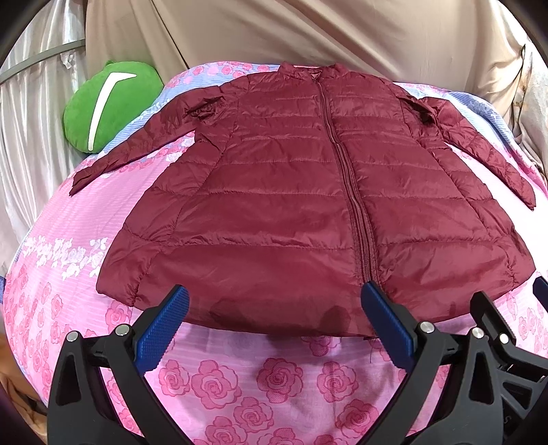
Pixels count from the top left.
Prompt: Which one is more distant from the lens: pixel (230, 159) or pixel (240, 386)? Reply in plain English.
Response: Probably pixel (230, 159).

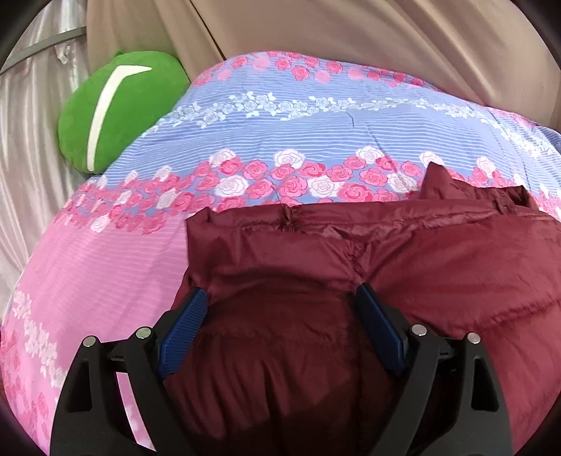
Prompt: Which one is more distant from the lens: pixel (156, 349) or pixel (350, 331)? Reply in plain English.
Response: Probably pixel (350, 331).

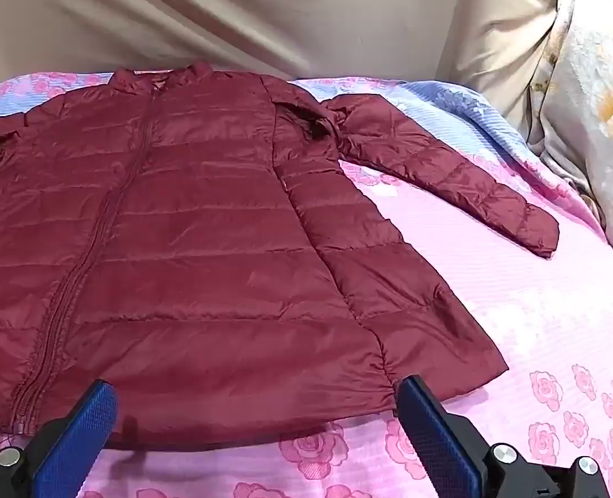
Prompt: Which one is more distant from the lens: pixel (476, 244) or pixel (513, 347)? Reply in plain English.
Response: Probably pixel (476, 244).

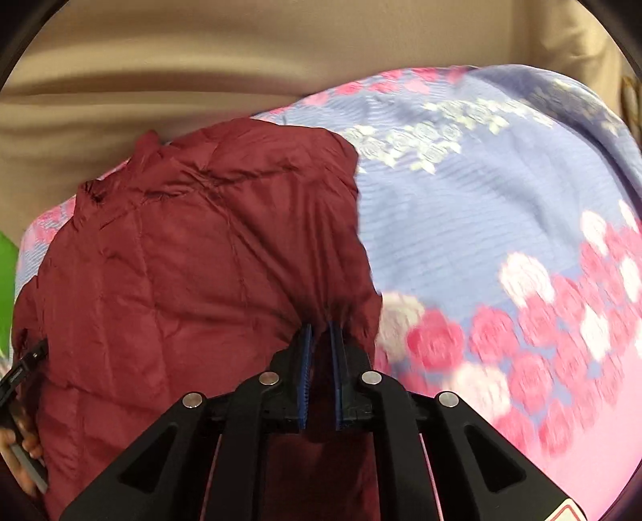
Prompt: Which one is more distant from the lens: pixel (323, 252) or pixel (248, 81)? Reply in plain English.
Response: Probably pixel (248, 81).

